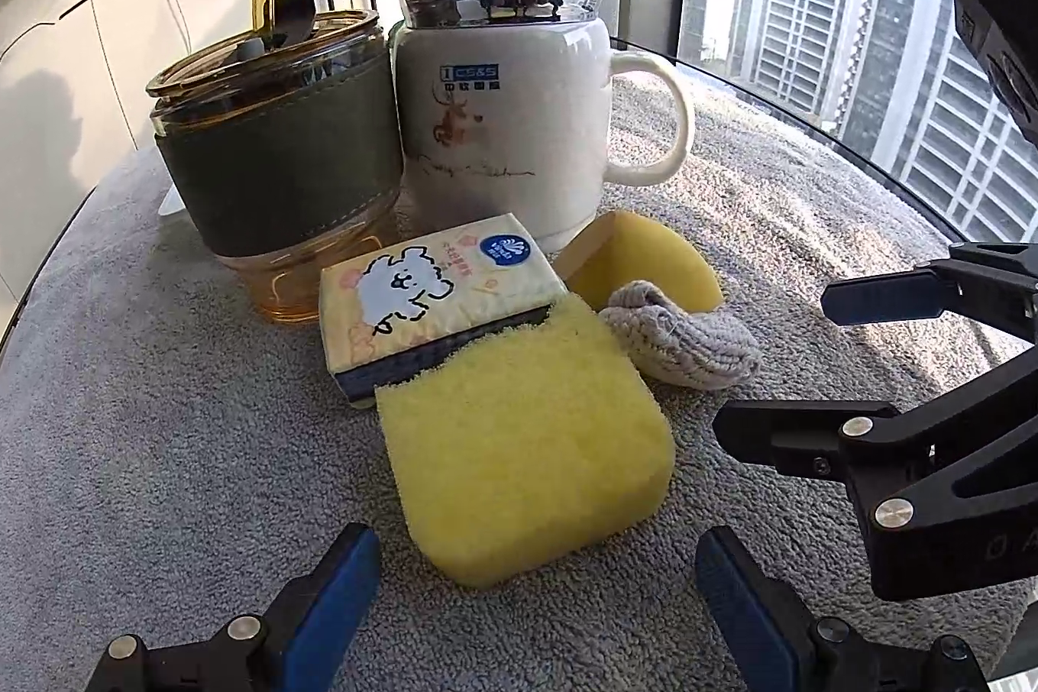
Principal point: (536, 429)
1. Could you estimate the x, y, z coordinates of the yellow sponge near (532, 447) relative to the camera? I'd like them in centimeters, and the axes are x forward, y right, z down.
(10.9, -0.1, 0.9)
